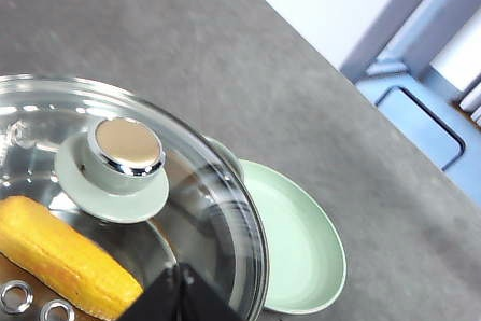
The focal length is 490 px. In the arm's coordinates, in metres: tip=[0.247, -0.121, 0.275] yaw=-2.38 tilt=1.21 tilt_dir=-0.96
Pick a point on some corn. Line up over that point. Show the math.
Corn: pixel (64, 260)
Going straight down, the gripper lands: below the image
Error right in the image ~ -0.018 m
Error up in the image ~ 0.129 m
Image right, in the arm's axes = (cos(yaw), sin(yaw)) = (cos(-2.38), sin(-2.38)) = (-0.724, -0.690)
Image up, in the arm's axes = (-sin(yaw), cos(yaw)) = (0.690, -0.724)
Move = error right * image right + error up * image up = -0.018 * (-0.724, -0.690) + 0.129 * (0.690, -0.724) = (0.102, -0.081) m
Goal = tip + move = (0.247, -0.121) + (0.102, -0.081) = (0.349, -0.202) m
Distance to move = sqrt(0.102**2 + (-0.081)**2) = 0.130 m
Lined up before moving (within 0.02 m)? 0.130 >= 0.02, so no
